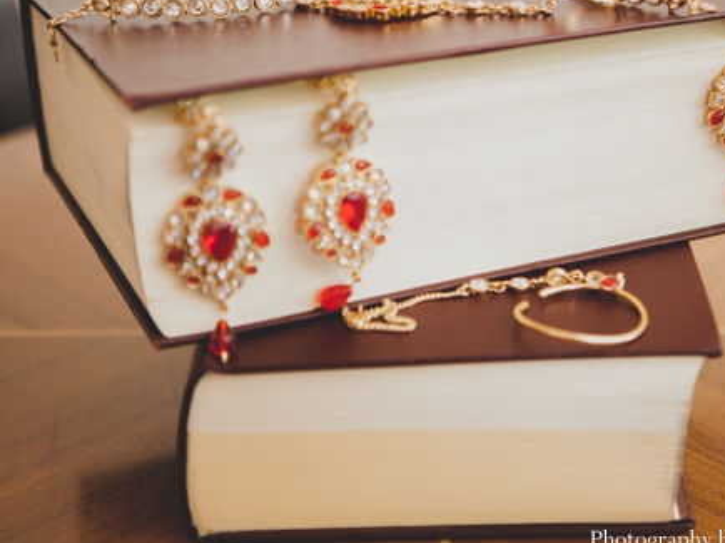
[request] Give the 3D distance separating the gold jewelry at (x=522, y=284) and the stacked book at (x=463, y=214). [centimeters] Round it. Spell it out.
[reply] three centimetres
[request] Tell me the distance from the viewpoint to the pair of earring at (x=238, y=219). [centimeters] Round it. Spell it out.
[reply] fifty-two centimetres
[request] What's the depth to the gold jewelry at (x=522, y=284) in centimeters? Round it. Spell it out.
[reply] fifty-six centimetres
[request] Tell me the distance from the camera to the brown leather book at (x=483, y=134). [centimeters] Round it. Spell it out.
[reply] fifty-six centimetres
[request] Please tell me the depth of the stacked book at (x=463, y=214) as seen from the camera. [centimeters] Round it. Spell it out.
[reply] fifty-seven centimetres
